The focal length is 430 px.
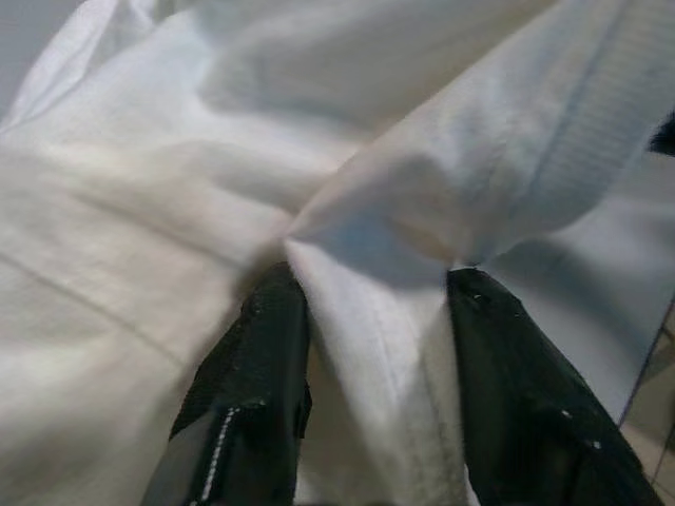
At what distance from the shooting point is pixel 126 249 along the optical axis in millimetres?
92

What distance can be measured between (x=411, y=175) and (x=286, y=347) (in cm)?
3.6

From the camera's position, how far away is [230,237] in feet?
0.315

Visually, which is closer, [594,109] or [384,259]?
[594,109]

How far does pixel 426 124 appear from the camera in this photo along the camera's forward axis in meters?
0.068

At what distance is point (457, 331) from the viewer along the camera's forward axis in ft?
0.251

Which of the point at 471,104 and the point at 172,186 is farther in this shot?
the point at 172,186

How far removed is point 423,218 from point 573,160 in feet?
0.093

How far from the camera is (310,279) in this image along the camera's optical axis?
0.082m

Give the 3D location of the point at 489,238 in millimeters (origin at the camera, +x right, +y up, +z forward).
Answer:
(31, 3, 87)

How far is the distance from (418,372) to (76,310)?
0.070m

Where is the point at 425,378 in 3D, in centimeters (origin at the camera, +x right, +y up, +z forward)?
(1.6, -2.3, 7.8)

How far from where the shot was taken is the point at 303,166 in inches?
3.95

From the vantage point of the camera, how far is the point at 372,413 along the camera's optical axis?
0.246 feet

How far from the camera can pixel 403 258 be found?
0.285ft

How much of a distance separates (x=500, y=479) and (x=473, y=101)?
0.058 metres

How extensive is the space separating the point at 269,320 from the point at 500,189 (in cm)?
4.4

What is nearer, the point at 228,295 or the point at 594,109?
the point at 594,109

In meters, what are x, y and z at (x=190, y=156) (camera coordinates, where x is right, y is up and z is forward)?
(-0.035, 0.023, 0.098)

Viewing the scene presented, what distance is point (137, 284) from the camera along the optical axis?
0.092m

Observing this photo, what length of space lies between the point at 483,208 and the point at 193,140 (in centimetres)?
6.9
